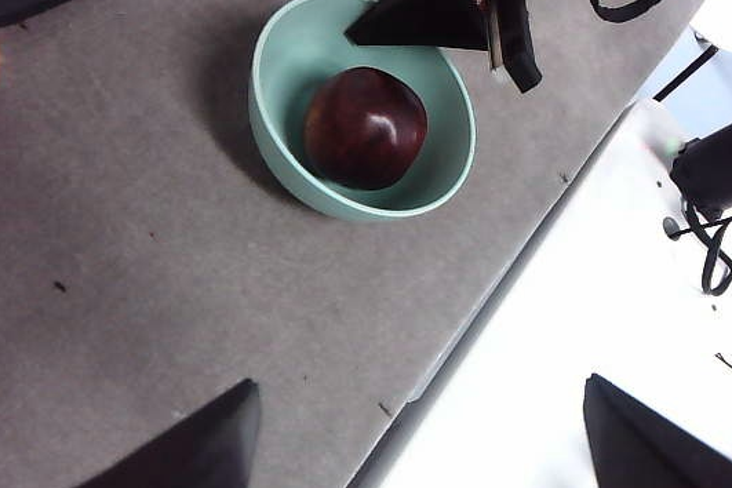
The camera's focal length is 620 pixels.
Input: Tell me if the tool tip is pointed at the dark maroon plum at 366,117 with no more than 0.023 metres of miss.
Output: Nope
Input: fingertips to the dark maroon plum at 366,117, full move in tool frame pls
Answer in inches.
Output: left: 1.1, then up: 0.9, then forward: 7.7
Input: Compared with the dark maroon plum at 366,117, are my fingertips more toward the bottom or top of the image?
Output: Bottom
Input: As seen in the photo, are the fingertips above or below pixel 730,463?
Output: Above
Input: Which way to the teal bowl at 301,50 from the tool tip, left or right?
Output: left
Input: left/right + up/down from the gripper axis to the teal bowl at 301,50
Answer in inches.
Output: left: 2.6, then up: 2.0
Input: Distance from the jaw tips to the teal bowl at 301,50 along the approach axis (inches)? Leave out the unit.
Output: 9.4
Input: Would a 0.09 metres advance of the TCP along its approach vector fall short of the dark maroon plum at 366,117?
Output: Yep
